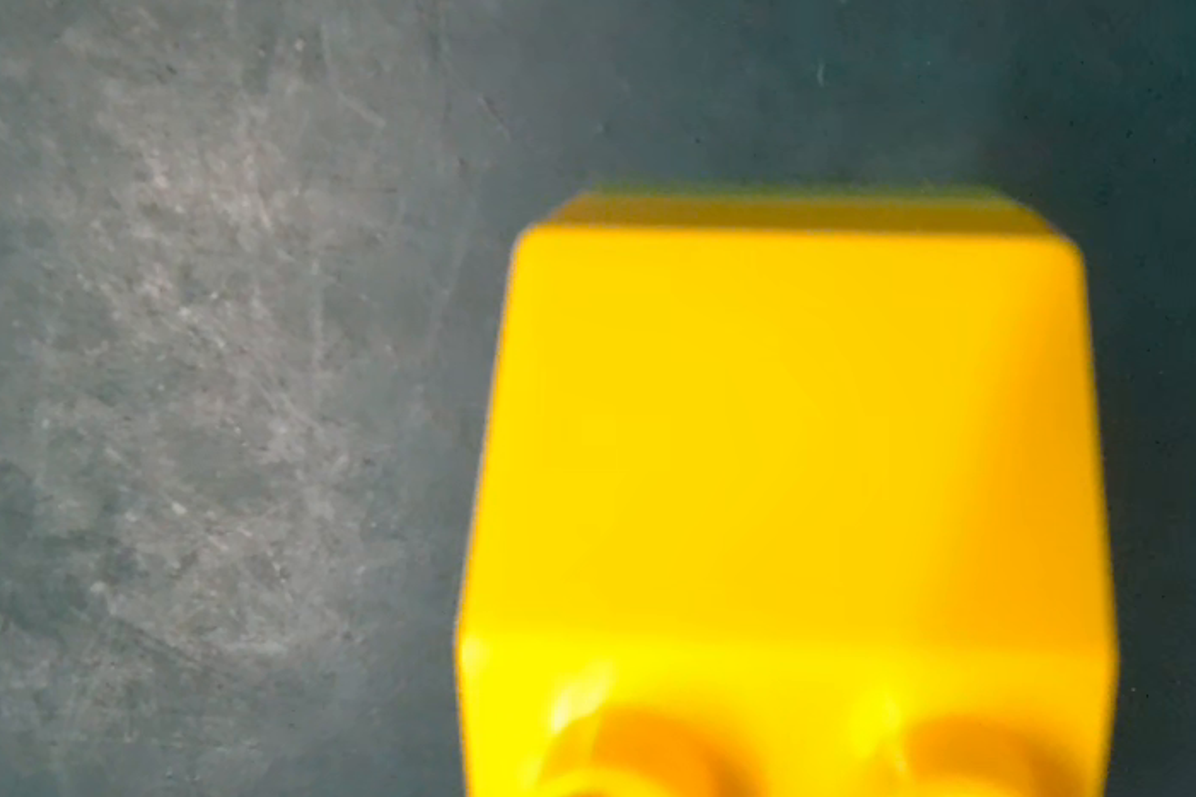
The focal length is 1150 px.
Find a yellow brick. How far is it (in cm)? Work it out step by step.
Position in the image: (787, 572)
Opposite edges: (466, 580), (1108, 580)
Size in the image = 1108 - 466 = 642 px
Physical size ≈ 4.2 cm
Depth = focal length × physical size / size in the image = 1150 × 4.2 / 642 = 7.5 cm
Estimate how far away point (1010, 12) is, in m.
0.157
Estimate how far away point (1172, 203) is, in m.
0.165
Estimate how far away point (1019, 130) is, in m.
0.162
